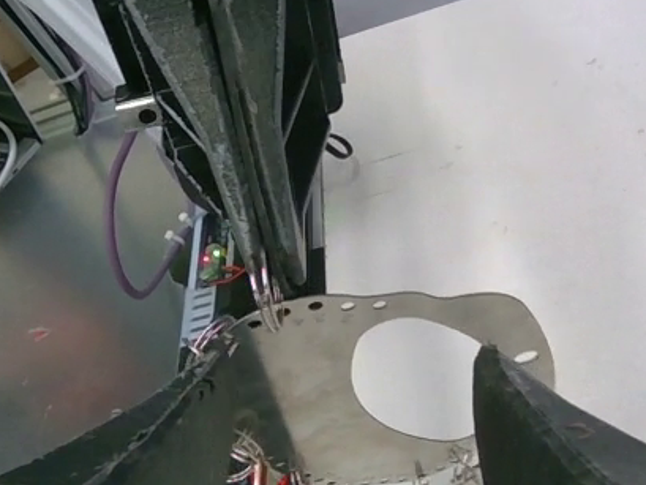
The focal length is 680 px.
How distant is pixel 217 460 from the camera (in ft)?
0.42

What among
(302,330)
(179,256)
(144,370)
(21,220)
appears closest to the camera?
(302,330)

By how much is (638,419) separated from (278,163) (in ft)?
1.03

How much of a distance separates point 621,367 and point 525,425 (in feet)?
1.16

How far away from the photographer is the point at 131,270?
0.64 metres

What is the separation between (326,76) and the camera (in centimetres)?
22.9

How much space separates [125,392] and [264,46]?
431mm

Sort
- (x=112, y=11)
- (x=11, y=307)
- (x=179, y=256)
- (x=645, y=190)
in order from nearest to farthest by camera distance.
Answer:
(x=112, y=11)
(x=645, y=190)
(x=179, y=256)
(x=11, y=307)

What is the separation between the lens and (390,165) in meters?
0.60

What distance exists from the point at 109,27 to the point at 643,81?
474 mm

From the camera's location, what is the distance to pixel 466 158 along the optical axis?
0.57 meters

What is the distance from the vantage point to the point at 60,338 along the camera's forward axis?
0.61m

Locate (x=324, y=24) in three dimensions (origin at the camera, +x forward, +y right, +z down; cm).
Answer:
(22.1, 0.1, -6.9)

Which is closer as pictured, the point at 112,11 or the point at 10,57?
the point at 112,11

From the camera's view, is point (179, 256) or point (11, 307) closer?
point (179, 256)

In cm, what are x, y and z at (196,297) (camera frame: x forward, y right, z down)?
(58.4, -10.7, 4.8)

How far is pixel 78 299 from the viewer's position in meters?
0.64

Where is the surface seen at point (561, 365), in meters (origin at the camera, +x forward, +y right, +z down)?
(0.426, 0.153, 0.079)

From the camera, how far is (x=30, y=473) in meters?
0.08

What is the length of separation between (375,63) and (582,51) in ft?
0.66

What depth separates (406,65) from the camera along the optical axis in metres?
0.68

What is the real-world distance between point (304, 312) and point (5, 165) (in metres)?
0.69

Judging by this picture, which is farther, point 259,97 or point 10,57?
point 10,57
